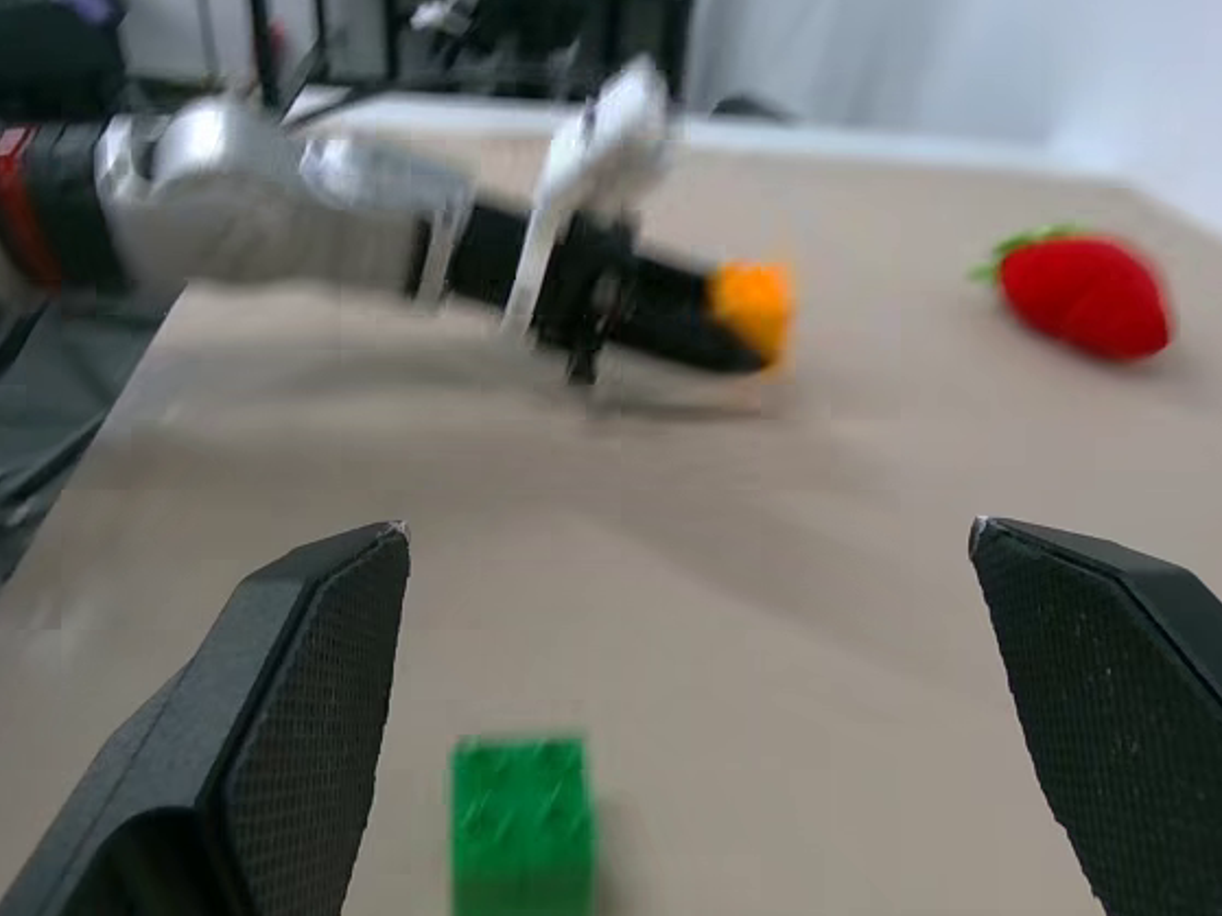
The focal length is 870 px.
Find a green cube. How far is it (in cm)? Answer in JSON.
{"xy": [521, 868], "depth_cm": 17.6}
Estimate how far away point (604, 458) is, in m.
0.35
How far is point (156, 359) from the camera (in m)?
0.39
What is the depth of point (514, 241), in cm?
36.3
